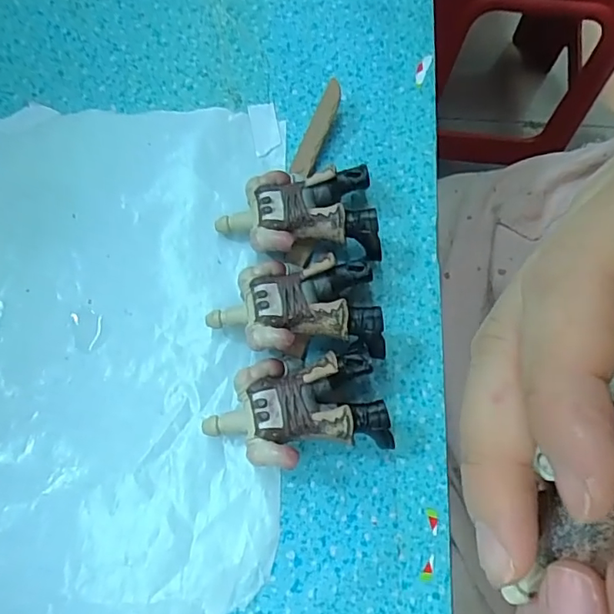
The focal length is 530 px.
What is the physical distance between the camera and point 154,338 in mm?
194

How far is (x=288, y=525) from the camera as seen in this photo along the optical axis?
17.9cm

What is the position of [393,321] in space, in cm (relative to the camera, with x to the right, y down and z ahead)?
(3.3, 0.5, 20.3)

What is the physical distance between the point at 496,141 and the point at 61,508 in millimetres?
910

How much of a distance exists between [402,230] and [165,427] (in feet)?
0.386

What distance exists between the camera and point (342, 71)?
0.234m

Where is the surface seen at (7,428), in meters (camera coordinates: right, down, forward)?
(-0.103, 0.042, 0.183)

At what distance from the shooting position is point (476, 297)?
0.361 meters

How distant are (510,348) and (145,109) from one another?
0.597 ft

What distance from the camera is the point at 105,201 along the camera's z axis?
20.7 centimetres

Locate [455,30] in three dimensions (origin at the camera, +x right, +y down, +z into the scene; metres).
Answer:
(0.204, -0.379, 0.727)

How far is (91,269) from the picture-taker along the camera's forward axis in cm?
20.0

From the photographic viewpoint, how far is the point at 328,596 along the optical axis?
173mm

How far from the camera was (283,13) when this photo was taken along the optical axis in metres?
0.240

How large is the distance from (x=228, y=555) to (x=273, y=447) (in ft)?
0.134

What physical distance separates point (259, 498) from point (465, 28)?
74.6 cm

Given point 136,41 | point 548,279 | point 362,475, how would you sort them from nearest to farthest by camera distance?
point 548,279 → point 362,475 → point 136,41

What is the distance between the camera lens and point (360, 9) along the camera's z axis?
23.9 centimetres

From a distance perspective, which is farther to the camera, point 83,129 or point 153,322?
point 83,129

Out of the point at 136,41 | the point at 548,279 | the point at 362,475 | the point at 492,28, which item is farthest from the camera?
the point at 492,28

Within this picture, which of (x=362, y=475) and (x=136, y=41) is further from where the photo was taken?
(x=136, y=41)

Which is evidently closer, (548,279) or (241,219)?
(548,279)

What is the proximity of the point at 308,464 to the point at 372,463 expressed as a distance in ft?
0.075
